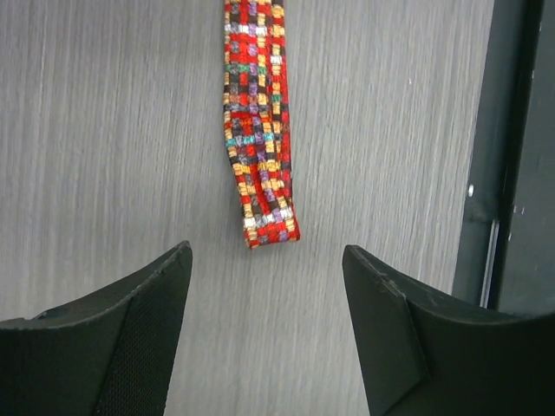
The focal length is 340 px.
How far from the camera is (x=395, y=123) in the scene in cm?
26.1

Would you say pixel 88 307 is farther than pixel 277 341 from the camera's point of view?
No

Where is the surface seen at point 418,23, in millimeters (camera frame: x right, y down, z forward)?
(108, -143, 259)

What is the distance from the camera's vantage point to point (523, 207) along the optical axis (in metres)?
0.266

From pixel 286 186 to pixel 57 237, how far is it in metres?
0.174

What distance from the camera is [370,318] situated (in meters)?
0.110

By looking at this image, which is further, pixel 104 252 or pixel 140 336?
pixel 104 252

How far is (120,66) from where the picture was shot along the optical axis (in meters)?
0.249

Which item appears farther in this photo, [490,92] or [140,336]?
[490,92]

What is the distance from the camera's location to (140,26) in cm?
24.9

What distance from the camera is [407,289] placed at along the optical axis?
0.094 metres

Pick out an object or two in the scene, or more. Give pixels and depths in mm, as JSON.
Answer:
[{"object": "black rail", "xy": [512, 173], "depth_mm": 268}]

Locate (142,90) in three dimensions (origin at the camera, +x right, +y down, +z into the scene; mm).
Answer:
(-100, -88, 251)

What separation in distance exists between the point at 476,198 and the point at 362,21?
163 millimetres

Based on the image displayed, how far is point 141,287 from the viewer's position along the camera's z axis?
0.095 m

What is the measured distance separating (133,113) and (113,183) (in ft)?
0.176

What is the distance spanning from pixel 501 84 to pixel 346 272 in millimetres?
227

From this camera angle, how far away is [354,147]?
260 millimetres
